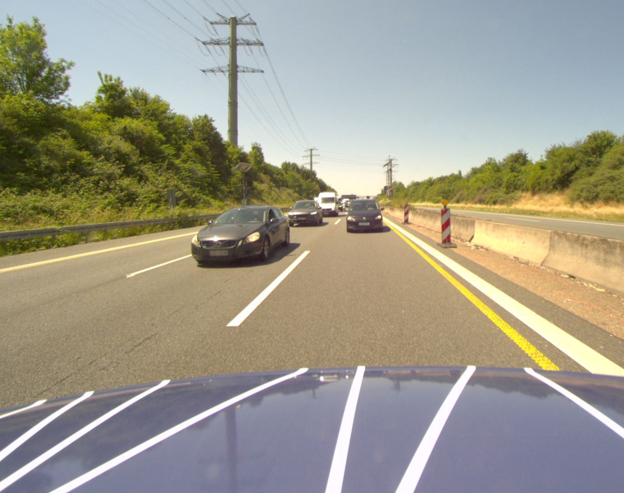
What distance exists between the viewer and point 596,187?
3096 centimetres

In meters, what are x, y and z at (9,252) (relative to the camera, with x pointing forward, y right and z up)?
(13.48, -10.43, -0.05)

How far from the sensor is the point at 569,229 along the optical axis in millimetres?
16513

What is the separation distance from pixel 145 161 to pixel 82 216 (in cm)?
1353

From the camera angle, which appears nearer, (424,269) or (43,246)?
(424,269)

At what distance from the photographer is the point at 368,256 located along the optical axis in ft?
31.0

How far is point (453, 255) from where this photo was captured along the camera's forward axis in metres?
9.01

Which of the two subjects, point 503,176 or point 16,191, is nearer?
point 16,191

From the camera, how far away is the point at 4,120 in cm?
1915

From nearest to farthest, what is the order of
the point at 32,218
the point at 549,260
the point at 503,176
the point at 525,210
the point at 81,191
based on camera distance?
1. the point at 549,260
2. the point at 32,218
3. the point at 81,191
4. the point at 525,210
5. the point at 503,176

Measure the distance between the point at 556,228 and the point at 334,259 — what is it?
1651 centimetres

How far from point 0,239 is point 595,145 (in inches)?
1976

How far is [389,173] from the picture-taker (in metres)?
40.5

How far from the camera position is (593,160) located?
109 ft

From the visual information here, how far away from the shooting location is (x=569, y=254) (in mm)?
5656

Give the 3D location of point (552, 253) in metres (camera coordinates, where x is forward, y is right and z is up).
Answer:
(6.19, 5.07, -0.17)

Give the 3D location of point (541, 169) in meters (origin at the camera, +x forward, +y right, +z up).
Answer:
(44.97, 36.15, 11.79)

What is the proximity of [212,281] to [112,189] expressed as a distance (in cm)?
1899

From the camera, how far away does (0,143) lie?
19.3m

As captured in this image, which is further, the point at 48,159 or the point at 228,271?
the point at 48,159

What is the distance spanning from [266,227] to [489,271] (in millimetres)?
5879

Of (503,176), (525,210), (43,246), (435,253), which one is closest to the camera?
(435,253)

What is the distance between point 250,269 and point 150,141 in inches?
1116
